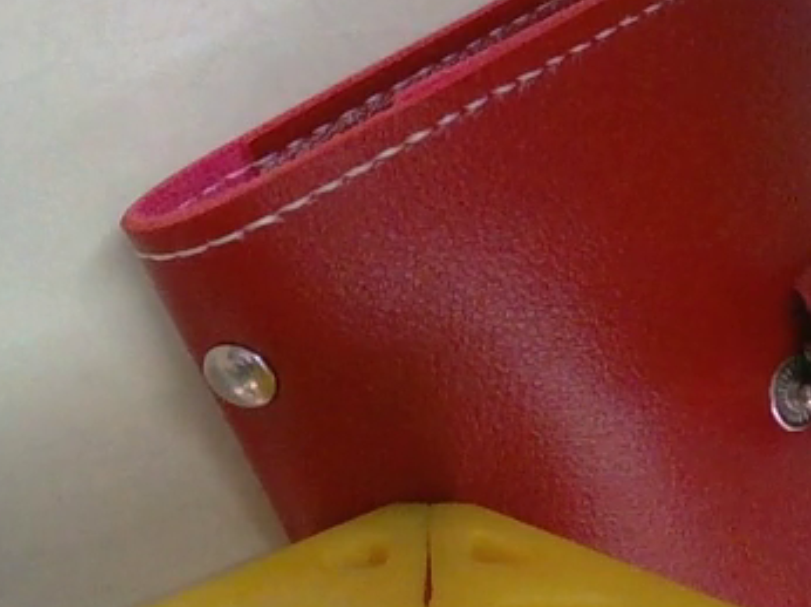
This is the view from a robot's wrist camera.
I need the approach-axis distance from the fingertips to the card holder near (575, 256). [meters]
0.009m

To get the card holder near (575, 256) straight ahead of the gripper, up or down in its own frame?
up

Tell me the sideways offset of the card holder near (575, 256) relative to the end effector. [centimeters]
right 1.4cm

